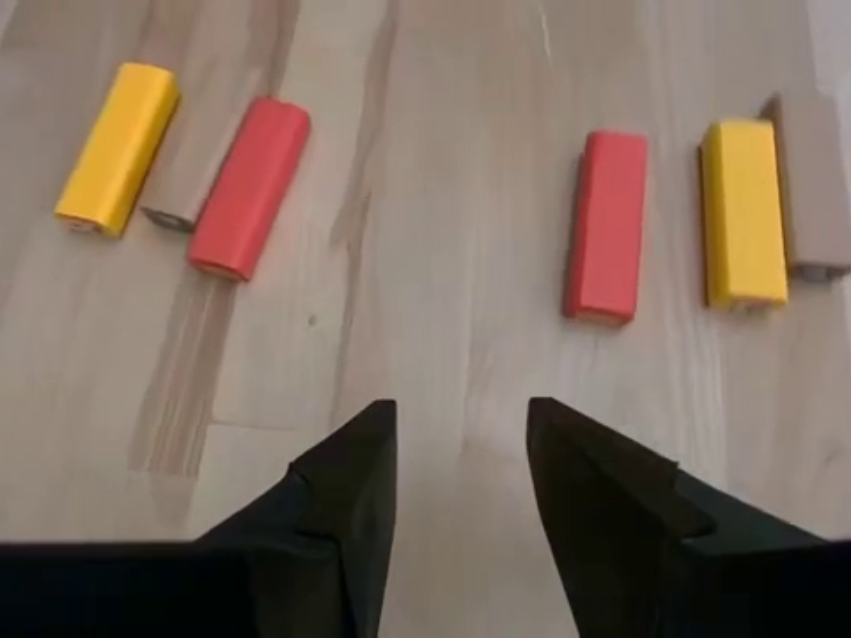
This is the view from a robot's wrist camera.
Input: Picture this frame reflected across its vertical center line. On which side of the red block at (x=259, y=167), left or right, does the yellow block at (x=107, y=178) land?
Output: right
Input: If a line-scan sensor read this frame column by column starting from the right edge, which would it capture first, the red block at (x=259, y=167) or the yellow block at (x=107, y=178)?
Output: the red block
